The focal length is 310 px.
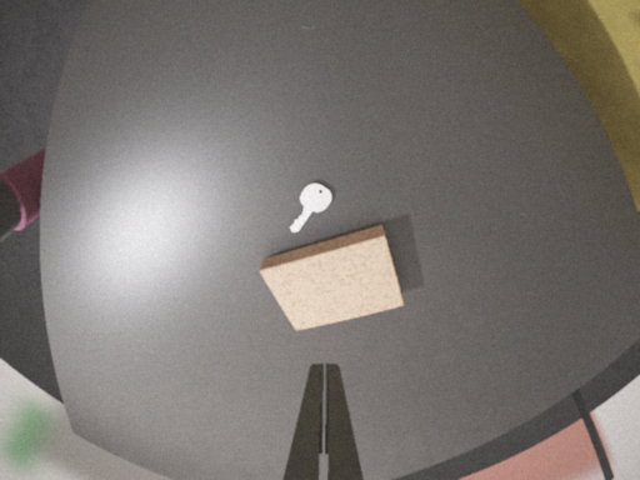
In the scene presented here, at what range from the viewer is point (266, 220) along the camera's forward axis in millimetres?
302

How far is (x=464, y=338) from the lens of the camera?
15.51 inches

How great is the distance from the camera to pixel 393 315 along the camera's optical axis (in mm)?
369

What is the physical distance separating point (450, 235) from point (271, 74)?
0.760ft

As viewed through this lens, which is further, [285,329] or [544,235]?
[285,329]

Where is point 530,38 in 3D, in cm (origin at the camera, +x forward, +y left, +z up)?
(18.9, -18.7, 17.9)

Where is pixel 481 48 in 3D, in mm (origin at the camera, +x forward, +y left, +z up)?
(202, -136, 162)

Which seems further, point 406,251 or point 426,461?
point 426,461

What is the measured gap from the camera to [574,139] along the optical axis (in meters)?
0.23

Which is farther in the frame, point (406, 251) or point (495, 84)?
point (406, 251)

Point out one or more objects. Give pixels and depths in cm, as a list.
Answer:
- key [313,203]: 28.6 cm
- box [334,279]: 31.1 cm

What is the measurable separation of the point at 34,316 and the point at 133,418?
6.404 feet

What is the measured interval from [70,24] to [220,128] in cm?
116.1

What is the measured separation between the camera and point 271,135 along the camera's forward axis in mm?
255

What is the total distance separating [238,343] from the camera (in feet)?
1.35

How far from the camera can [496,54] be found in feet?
0.67

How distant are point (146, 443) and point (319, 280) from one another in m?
1.00

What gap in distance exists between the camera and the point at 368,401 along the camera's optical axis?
1.620 ft
